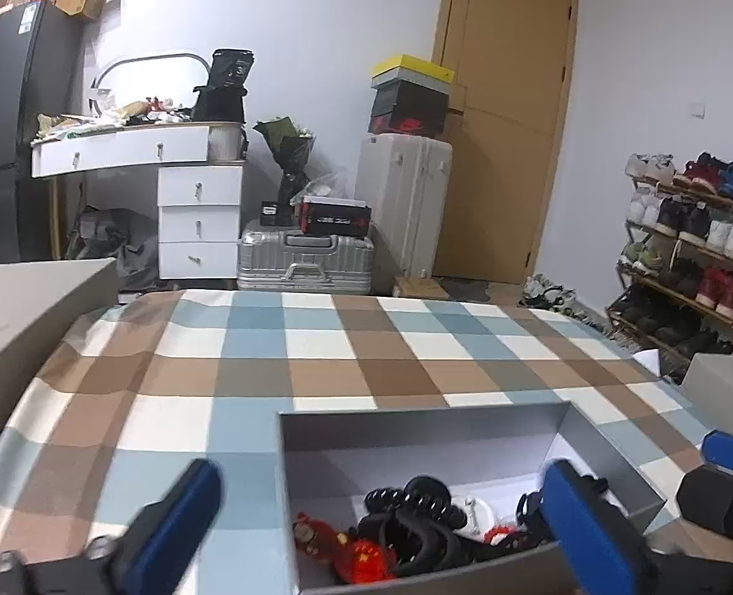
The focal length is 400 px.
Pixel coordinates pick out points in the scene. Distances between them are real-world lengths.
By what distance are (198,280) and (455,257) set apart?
1.414 meters

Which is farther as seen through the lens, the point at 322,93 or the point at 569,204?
the point at 569,204

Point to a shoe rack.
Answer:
(695, 251)

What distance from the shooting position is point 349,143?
1.869 meters

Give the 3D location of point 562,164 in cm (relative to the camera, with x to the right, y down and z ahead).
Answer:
(118.7, -86.5, 214.5)

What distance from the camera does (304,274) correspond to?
1365mm

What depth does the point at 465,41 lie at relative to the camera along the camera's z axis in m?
1.824

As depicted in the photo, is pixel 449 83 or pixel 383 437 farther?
pixel 449 83

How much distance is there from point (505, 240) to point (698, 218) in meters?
1.304

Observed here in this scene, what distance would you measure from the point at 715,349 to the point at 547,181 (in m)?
1.471

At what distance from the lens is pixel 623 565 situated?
0.051 metres

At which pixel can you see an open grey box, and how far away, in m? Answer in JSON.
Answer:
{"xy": [413, 436], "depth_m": 0.200}

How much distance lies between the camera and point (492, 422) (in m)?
0.210

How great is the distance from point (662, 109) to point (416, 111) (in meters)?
1.250

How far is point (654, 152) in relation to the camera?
57.99 inches

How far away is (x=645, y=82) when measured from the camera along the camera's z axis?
145.5 centimetres

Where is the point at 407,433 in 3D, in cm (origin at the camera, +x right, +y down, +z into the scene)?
(2.1, 7.1, 19.8)

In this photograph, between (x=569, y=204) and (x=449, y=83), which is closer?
(x=449, y=83)

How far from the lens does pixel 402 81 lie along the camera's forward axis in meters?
1.490
